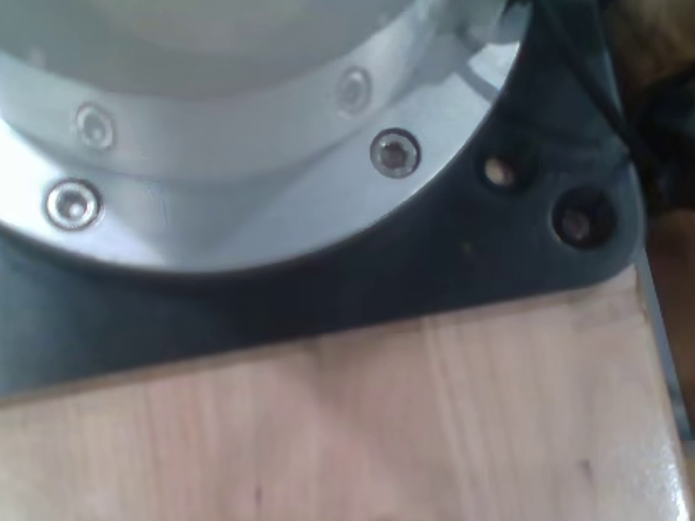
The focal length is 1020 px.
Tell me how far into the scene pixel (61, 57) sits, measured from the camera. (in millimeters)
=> 132
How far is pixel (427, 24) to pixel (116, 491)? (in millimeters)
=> 95
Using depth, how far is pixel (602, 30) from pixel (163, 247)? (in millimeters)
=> 93
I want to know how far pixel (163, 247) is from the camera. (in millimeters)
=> 172
